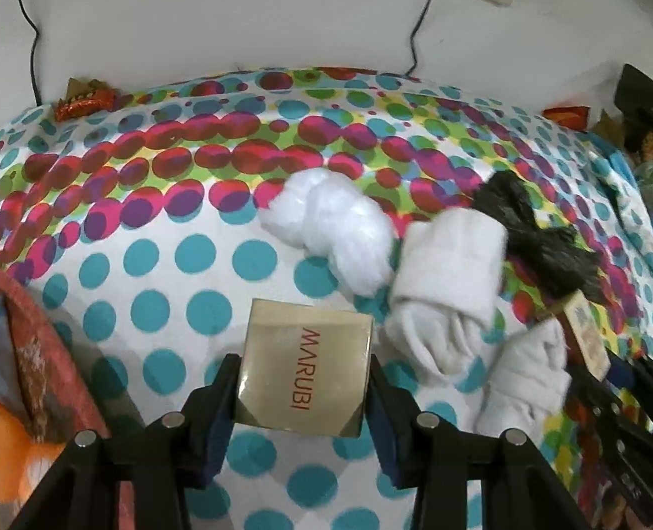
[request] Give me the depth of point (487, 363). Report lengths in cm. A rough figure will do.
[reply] ~16 centimetres
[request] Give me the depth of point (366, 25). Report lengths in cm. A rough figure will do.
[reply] ~21 centimetres
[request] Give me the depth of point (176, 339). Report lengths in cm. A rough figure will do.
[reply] ~14 centimetres
